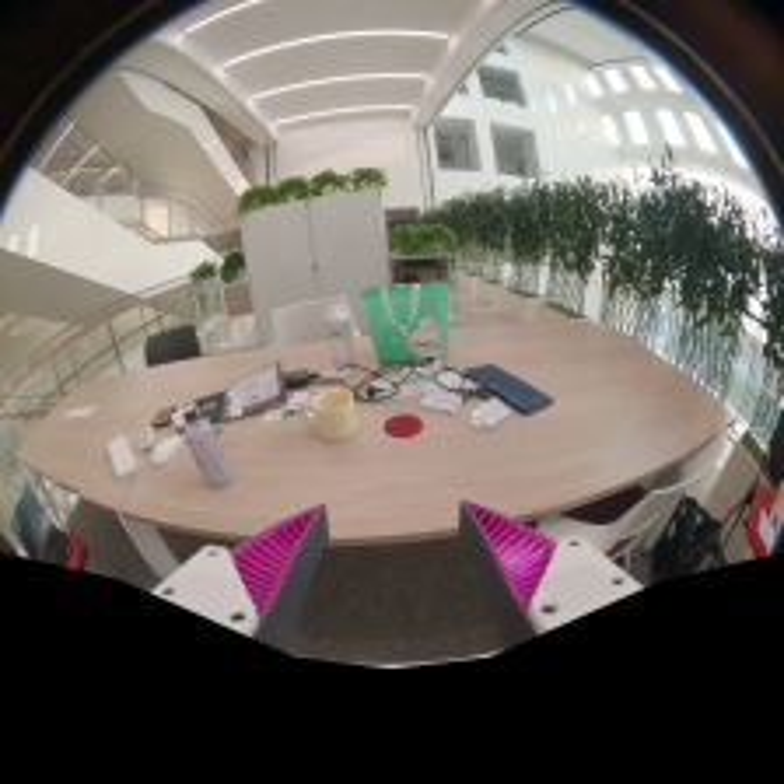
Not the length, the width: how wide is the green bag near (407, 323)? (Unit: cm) ~25.2 centimeters
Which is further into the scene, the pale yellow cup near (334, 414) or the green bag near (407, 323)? The green bag
